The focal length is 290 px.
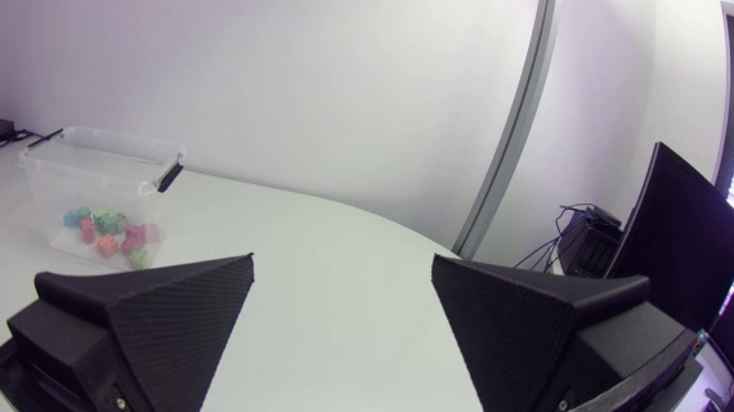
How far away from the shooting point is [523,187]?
1.061 metres

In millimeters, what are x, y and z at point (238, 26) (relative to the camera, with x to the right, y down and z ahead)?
(-326, -463, 600)

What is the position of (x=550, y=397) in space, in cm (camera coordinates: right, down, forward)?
(3.9, 4.0, 4.2)

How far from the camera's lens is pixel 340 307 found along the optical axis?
48.0 cm

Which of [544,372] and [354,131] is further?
[354,131]

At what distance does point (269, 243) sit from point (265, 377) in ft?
1.007

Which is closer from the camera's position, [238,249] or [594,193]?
[238,249]

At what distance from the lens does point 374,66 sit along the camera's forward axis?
0.736 meters

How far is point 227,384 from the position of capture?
0.908ft

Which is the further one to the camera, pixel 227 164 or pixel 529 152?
pixel 529 152

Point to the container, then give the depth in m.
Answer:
(99,164), 0.376 m

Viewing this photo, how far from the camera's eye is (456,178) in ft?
3.166

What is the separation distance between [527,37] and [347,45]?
640mm

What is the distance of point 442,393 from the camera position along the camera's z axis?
36.2 cm

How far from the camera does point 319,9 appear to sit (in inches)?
24.83

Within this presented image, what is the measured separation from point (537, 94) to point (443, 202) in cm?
49.9

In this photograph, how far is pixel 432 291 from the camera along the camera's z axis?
1.961 ft

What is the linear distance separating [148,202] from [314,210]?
48.7 centimetres
